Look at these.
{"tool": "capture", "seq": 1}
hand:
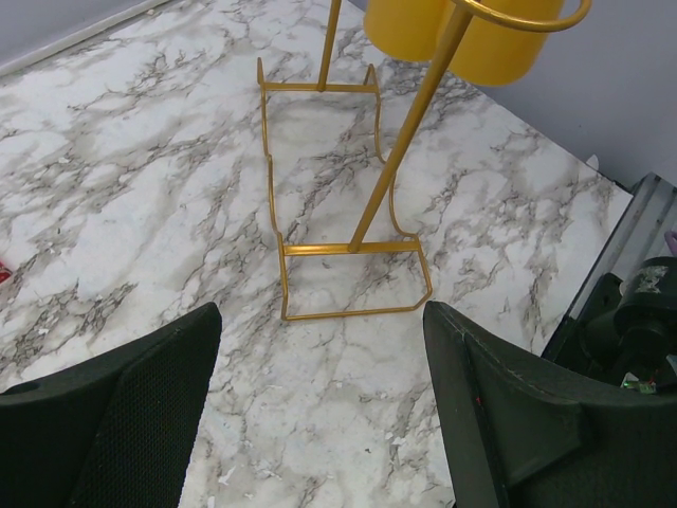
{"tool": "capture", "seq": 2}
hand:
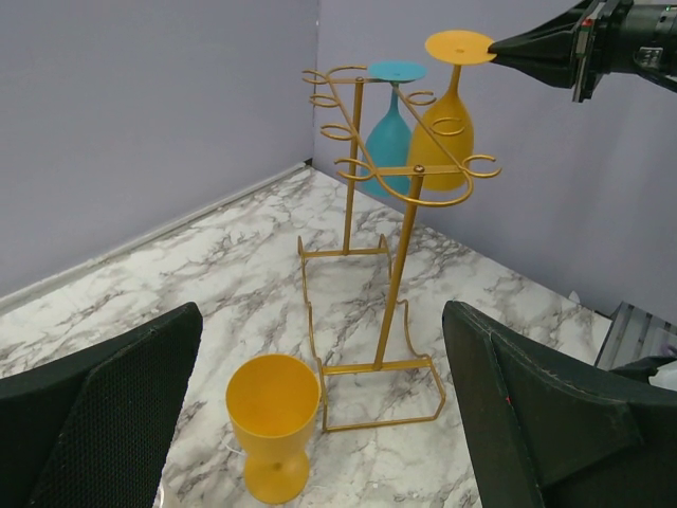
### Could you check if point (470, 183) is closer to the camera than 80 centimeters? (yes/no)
yes

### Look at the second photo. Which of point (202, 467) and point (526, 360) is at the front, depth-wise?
point (526, 360)

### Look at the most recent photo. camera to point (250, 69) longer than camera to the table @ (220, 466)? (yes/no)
yes

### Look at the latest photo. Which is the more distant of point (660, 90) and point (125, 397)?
point (660, 90)

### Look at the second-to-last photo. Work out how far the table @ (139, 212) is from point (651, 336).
52.5 centimeters

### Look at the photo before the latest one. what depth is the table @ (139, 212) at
46.3 centimeters

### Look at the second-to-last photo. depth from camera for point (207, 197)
48.5 centimeters

